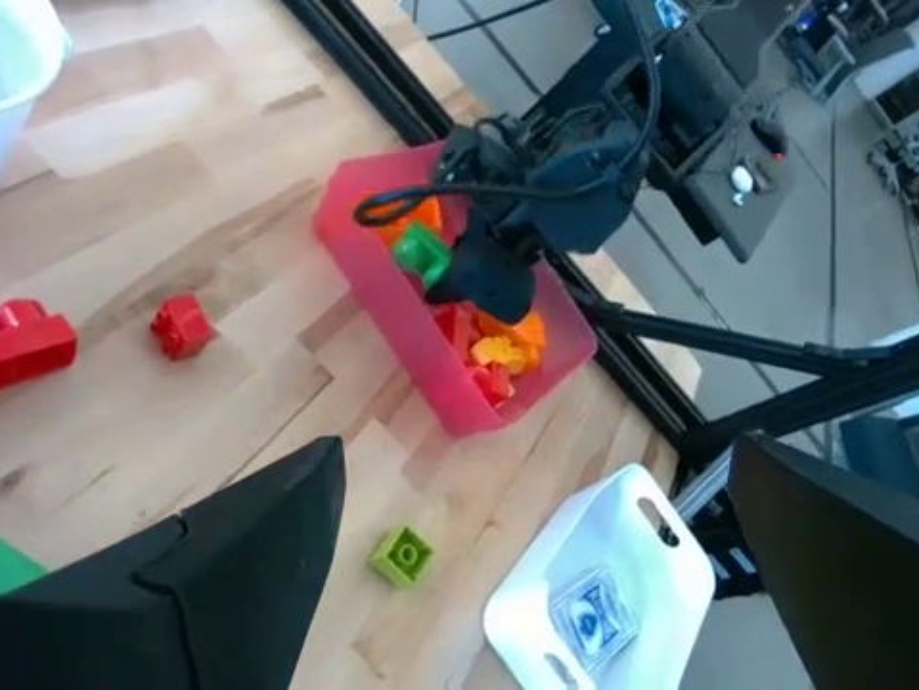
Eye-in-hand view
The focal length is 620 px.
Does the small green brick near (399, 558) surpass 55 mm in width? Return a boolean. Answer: false
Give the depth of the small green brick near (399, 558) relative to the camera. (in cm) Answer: Somewhere near 43.3 cm.
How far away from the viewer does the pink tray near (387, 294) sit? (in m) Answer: The depth is 0.508 m.
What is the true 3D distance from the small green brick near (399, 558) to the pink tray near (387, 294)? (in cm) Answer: I'd say 20.7 cm.
